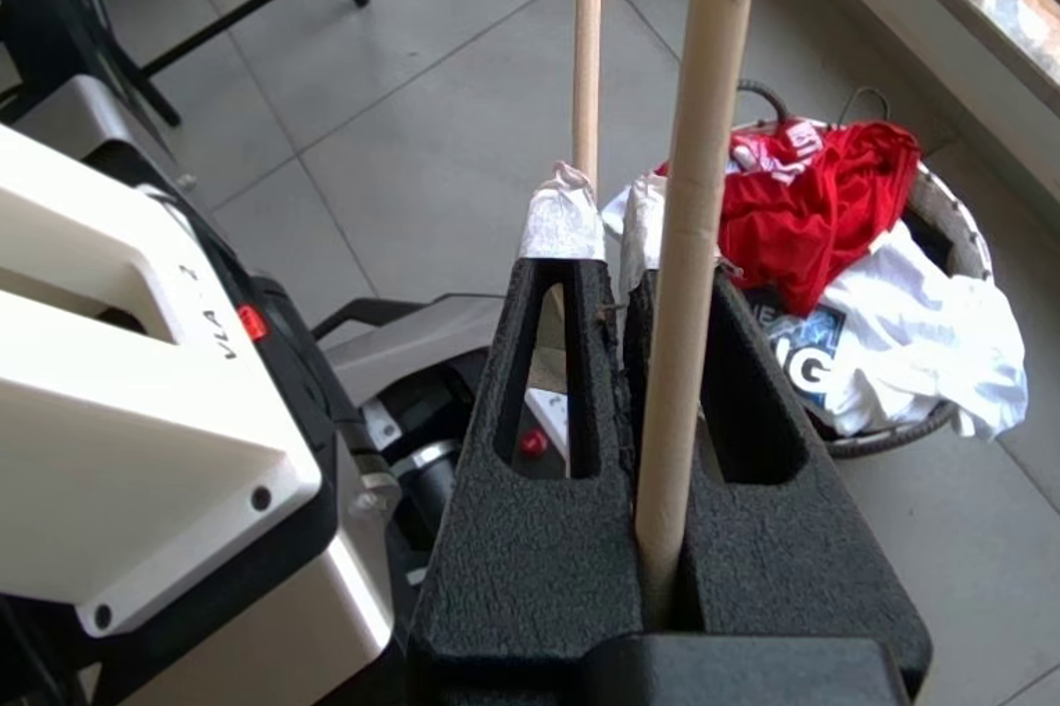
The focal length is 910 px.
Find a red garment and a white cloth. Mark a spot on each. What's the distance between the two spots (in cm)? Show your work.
Red garment: pixel (804, 222), depth ~ 85.2 cm
White cloth: pixel (927, 347), depth ~ 85.2 cm
Gap across the image ~ 16.6 cm
Depth gap = 85.2 - 85.2 = 0.0 cm
Total distance = sqrt(gap across the image**2 + depth gap**2) = sqrt(16.6**2 + 0.0**2) = 16.6 cm
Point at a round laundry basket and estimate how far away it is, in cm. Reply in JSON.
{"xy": [934, 208], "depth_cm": 93.8}
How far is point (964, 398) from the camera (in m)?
0.824
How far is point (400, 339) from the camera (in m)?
1.108
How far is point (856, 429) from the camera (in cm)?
85.1
